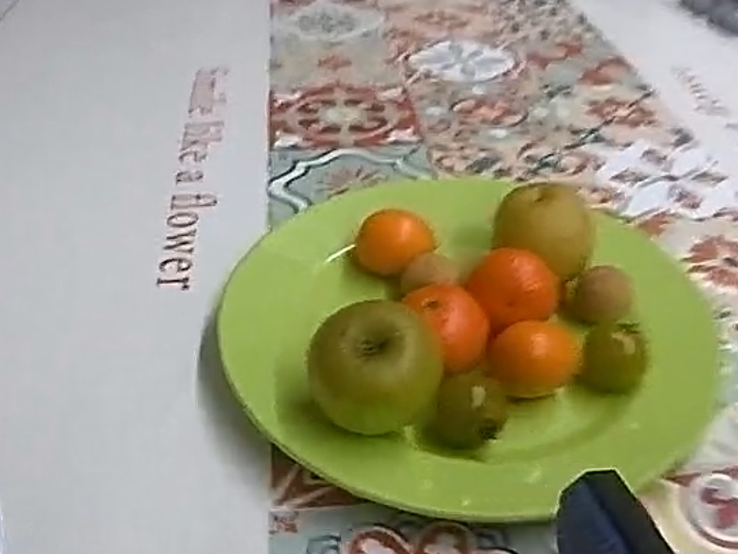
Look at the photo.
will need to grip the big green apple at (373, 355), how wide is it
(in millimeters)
about 47mm

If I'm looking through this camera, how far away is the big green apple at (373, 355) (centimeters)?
about 28.8cm

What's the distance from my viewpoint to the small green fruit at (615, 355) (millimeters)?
about 317mm

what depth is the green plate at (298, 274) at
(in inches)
about 15.2in

